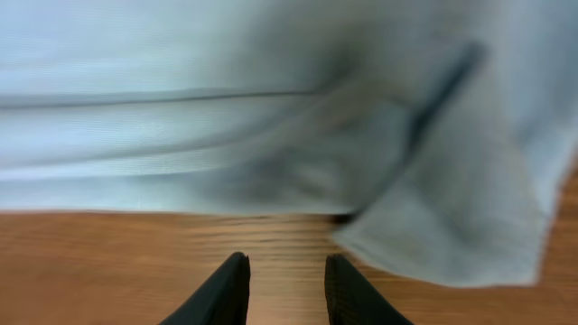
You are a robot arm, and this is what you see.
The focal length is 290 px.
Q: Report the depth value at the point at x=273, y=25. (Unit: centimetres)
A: Maybe 10.5 centimetres.
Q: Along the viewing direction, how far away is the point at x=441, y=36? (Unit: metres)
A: Estimated at 0.102 metres.
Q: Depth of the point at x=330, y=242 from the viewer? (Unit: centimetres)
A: Looks like 13.9 centimetres.
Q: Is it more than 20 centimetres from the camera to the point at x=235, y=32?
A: No
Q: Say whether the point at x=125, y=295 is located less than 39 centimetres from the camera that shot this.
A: Yes
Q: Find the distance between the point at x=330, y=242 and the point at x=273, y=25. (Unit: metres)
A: I'd say 0.097 metres.
